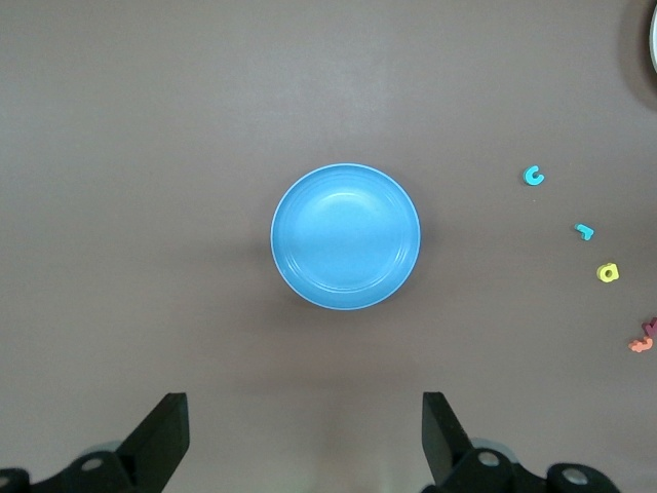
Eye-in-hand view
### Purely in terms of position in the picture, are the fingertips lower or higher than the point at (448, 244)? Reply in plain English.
The fingertips are lower in the picture.

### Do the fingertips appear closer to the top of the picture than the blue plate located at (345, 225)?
No.

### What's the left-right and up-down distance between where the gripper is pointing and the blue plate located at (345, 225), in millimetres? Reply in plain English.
28 mm right and 63 mm up.

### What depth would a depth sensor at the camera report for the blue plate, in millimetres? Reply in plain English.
Somewhere near 542 mm.

